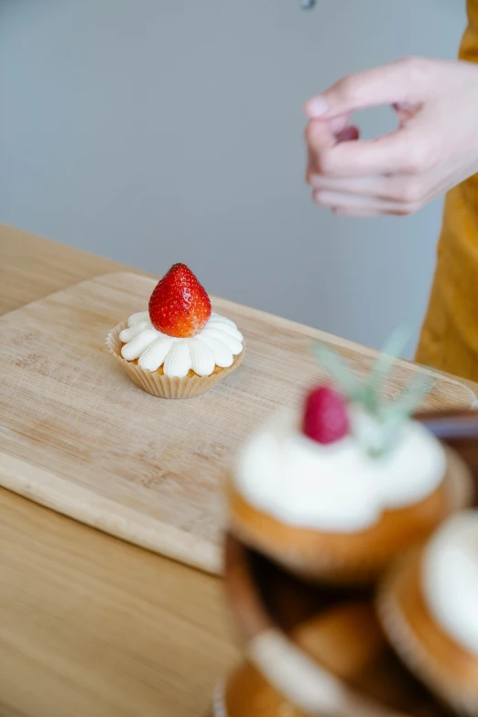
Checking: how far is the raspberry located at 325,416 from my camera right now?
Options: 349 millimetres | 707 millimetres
349 millimetres
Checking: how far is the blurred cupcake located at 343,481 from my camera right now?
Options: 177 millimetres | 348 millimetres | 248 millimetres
348 millimetres
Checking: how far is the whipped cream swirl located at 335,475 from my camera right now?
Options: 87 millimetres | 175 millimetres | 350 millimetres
350 millimetres
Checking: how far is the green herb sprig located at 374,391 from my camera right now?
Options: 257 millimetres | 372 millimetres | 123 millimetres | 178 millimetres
372 millimetres
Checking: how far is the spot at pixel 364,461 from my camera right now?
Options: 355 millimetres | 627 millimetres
355 millimetres
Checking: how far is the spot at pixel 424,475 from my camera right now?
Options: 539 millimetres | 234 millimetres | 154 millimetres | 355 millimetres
355 millimetres
